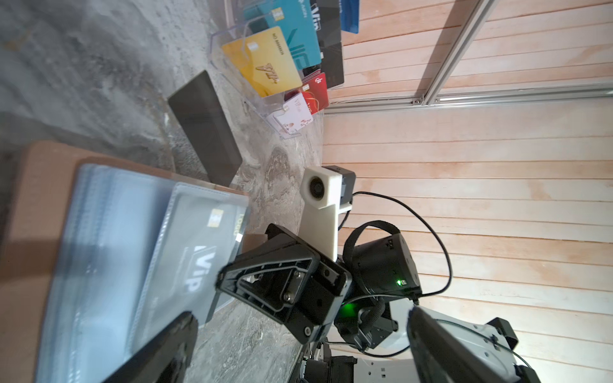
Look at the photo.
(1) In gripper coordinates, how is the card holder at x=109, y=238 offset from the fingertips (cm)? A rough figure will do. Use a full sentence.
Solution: Along the gripper's own axes, the card holder at x=109, y=238 is offset from the fingertips by 8 centimetres left, 3 centimetres up and 2 centimetres forward.
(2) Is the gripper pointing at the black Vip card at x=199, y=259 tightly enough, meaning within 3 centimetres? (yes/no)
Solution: No.
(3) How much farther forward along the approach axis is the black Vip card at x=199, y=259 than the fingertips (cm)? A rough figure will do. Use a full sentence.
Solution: The approach depth from the fingertips to the black Vip card at x=199, y=259 is about 5 centimetres.
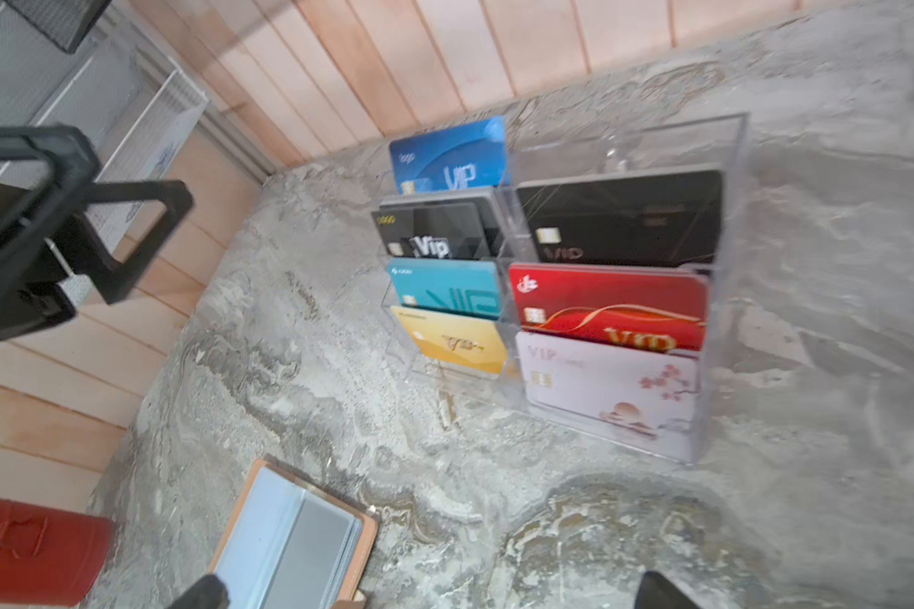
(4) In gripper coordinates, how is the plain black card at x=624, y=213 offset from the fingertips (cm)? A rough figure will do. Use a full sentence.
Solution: Along the gripper's own axes, the plain black card at x=624, y=213 is offset from the fingertips by 9 centimetres right, 6 centimetres up and 12 centimetres forward.
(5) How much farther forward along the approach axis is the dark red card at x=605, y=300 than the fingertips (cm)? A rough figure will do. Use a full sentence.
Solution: The approach depth from the fingertips to the dark red card at x=605, y=300 is about 12 centimetres.
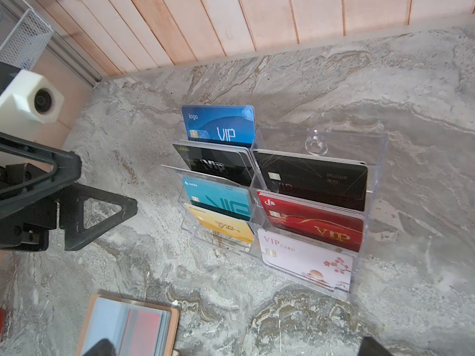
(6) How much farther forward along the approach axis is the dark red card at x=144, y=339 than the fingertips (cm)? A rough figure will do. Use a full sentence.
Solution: The approach depth from the fingertips to the dark red card at x=144, y=339 is about 14 centimetres.
